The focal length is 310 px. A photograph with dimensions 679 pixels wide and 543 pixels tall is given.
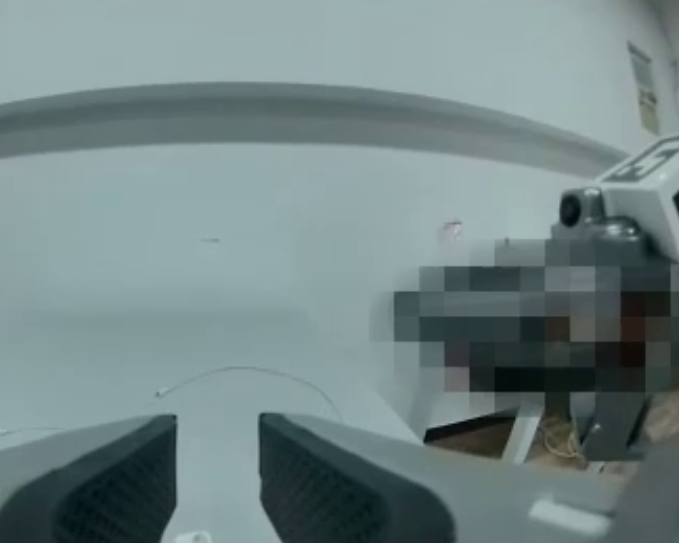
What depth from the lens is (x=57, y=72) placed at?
613 millimetres

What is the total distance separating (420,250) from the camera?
1310 mm

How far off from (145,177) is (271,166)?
0.449 meters

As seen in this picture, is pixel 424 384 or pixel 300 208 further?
pixel 424 384

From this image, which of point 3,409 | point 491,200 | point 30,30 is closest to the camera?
point 3,409

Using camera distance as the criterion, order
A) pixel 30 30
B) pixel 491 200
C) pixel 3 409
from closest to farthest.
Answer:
1. pixel 3 409
2. pixel 30 30
3. pixel 491 200

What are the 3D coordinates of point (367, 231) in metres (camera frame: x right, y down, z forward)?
(0.108, -0.148, 1.221)

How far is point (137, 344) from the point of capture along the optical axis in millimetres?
678

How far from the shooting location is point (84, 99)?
2.385ft

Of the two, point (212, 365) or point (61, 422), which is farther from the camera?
point (212, 365)

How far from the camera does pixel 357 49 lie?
0.944 metres

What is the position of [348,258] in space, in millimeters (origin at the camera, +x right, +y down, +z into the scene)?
(36, -47, 1214)

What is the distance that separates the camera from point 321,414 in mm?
523

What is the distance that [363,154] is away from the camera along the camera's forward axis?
1167 mm

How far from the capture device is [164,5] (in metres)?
0.702

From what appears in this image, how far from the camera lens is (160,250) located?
3.194ft

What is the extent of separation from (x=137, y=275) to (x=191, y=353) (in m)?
0.494

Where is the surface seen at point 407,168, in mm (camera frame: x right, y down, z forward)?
(272, -387, 1237)

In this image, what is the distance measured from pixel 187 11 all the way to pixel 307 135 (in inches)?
22.76

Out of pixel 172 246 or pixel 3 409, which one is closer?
pixel 3 409

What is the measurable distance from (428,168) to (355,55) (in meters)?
0.515

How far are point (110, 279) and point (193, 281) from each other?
31.9 centimetres

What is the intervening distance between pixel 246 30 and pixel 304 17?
19.8 cm
